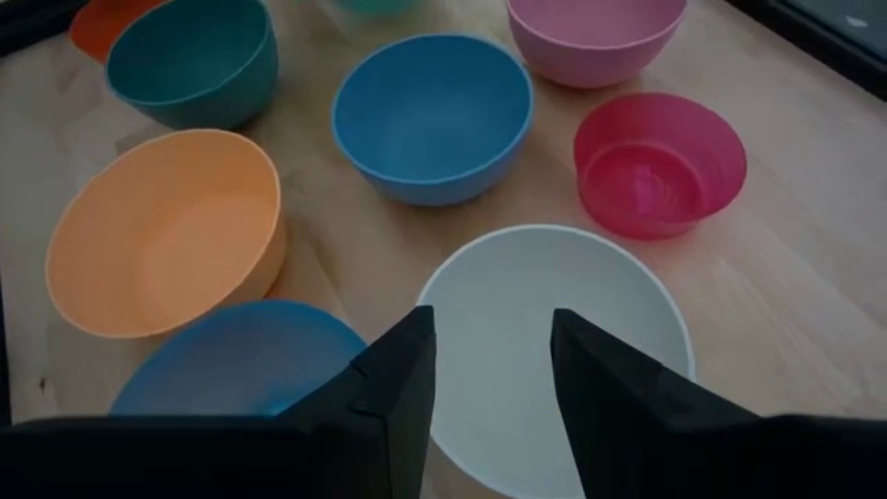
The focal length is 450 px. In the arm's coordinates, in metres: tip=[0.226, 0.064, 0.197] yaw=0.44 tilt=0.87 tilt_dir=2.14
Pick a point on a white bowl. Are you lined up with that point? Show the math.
White bowl: pixel (534, 269)
Spot straight below the gripper: (510, 432)
Error right in the picture: about 0.021 m
Error up in the picture: about 0.094 m
Picture right, in the arm's axes = (cos(yaw), sin(yaw)) = (cos(0.44), sin(0.44)) = (0.905, 0.426)
Picture up, in the arm's axes = (-sin(yaw), cos(yaw)) = (-0.426, 0.905)
Move = error right * picture right + error up * picture up = 0.021 * (0.905, 0.426) + 0.094 * (-0.426, 0.905) = (-0.021, 0.094) m
Goal = tip + move = (0.226, 0.064) + (-0.021, 0.094) = (0.205, 0.158) m
Distance to move = sqrt((-0.021)^2 + 0.094^2) = 0.096 m
Lined up (within 0.02 m)? 0.096 >= 0.02, so no
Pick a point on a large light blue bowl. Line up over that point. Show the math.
Large light blue bowl: pixel (433, 108)
Spot straight below the gripper: (510, 432)
Error right in the picture: about -0.051 m
Error up in the picture: about 0.266 m
Picture right, in the arm's axes = (cos(yaw), sin(yaw)) = (cos(0.44), sin(0.44)) = (0.905, 0.426)
Picture up, in the arm's axes = (-sin(yaw), cos(yaw)) = (-0.426, 0.905)
Move = error right * picture right + error up * picture up = -0.051 * (0.905, 0.426) + 0.266 * (-0.426, 0.905) = (-0.159, 0.219) m
Goal = tip + move = (0.226, 0.064) + (-0.159, 0.219) = (0.067, 0.283) m
Distance to move = sqrt((-0.159)^2 + 0.219^2) = 0.271 m
Lined up before the move (within 0.02 m)? 0.271 >= 0.02, so no
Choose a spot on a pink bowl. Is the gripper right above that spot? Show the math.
Pink bowl: pixel (657, 147)
Spot straight below the gripper: (510, 432)
Error right in the picture: about 0.135 m
Error up in the picture: about 0.221 m
Picture right, in the arm's axes = (cos(yaw), sin(yaw)) = (cos(0.44), sin(0.44)) = (0.905, 0.426)
Picture up, in the arm's axes = (-sin(yaw), cos(yaw)) = (-0.426, 0.905)
Move = error right * picture right + error up * picture up = 0.135 * (0.905, 0.426) + 0.221 * (-0.426, 0.905) = (0.028, 0.258) m
Goal = tip + move = (0.226, 0.064) + (0.028, 0.258) = (0.254, 0.322) m
Distance to move = sqrt(0.028^2 + 0.258^2) = 0.260 m
Lined up (within 0.02 m)? 0.260 >= 0.02, so no
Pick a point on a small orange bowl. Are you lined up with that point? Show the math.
Small orange bowl: pixel (168, 247)
Spot straight below the gripper: (510, 432)
Error right in the picture: about -0.278 m
Error up in the picture: about 0.151 m
Picture right, in the arm's axes = (cos(yaw), sin(yaw)) = (cos(0.44), sin(0.44)) = (0.905, 0.426)
Picture up, in the arm's axes = (-sin(yaw), cos(yaw)) = (-0.426, 0.905)
Move = error right * picture right + error up * picture up = -0.278 * (0.905, 0.426) + 0.151 * (-0.426, 0.905) = (-0.316, 0.018) m
Goal = tip + move = (0.226, 0.064) + (-0.316, 0.018) = (-0.090, 0.082) m
Distance to move = sqrt((-0.316)^2 + 0.018^2) = 0.317 m
Lined up (within 0.02 m)? 0.317 >= 0.02, so no
